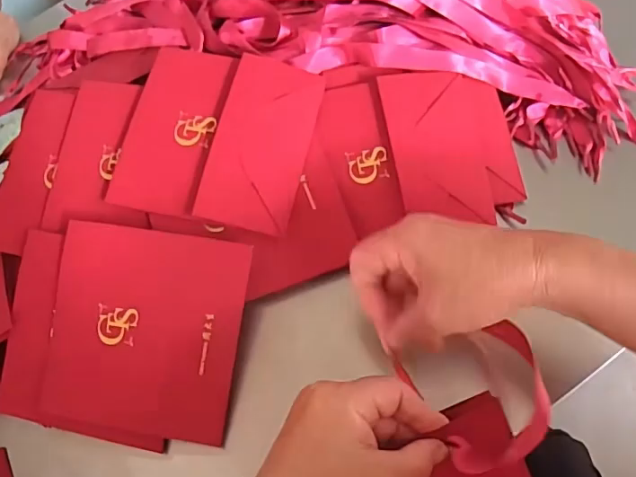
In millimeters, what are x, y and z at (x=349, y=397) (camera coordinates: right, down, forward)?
(15, 77, 262)

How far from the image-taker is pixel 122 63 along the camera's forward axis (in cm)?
47.3

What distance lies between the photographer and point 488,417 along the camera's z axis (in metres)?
0.297

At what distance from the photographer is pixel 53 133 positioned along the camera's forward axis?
413 mm

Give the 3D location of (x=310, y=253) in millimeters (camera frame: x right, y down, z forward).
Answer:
(-5, 11, 392)

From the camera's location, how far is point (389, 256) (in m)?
0.312

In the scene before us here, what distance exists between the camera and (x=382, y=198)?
40.9 cm

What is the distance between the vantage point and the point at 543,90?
439 millimetres

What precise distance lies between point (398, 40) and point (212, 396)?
31.0 cm

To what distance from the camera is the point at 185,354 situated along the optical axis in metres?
0.361

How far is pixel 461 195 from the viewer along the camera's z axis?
400 millimetres

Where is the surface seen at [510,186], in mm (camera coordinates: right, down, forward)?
(147, -44, 412)

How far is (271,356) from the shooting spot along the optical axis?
383mm
